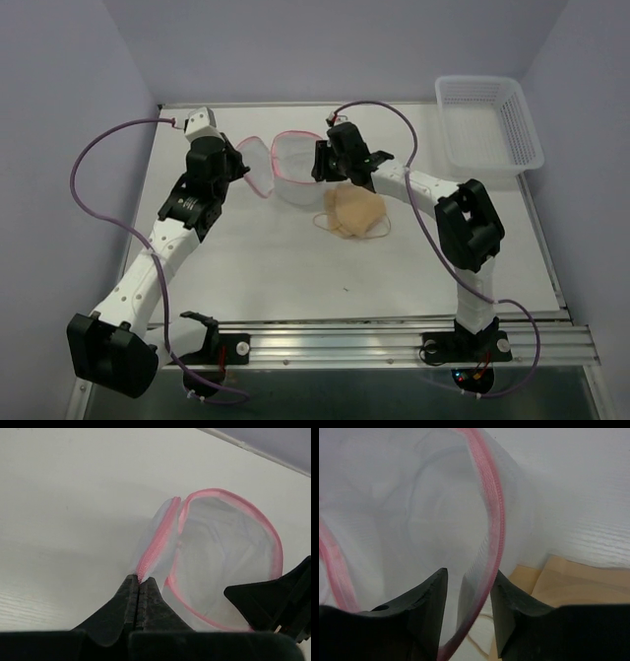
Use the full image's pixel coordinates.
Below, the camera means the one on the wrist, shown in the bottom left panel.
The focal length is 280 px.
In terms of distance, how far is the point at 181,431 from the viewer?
1.707ft

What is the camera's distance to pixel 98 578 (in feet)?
1.246

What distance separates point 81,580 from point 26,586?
68 mm

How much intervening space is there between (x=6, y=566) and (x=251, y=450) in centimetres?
51.5

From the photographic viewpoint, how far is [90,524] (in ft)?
1.307

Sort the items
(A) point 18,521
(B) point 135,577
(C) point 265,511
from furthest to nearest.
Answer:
(C) point 265,511 > (A) point 18,521 > (B) point 135,577

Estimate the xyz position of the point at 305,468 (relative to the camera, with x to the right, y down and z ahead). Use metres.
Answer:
(0.346, -0.176, 0.638)

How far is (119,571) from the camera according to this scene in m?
0.395

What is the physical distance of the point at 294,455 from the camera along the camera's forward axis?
2.010ft

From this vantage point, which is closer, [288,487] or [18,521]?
[18,521]

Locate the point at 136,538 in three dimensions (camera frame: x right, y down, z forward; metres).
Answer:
(-0.029, -0.010, 0.420)

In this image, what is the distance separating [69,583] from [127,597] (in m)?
0.278

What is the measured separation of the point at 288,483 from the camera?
59.9 cm

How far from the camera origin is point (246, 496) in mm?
538

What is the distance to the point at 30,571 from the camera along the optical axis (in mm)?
349

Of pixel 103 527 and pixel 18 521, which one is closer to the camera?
pixel 18 521

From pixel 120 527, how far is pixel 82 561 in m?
0.077
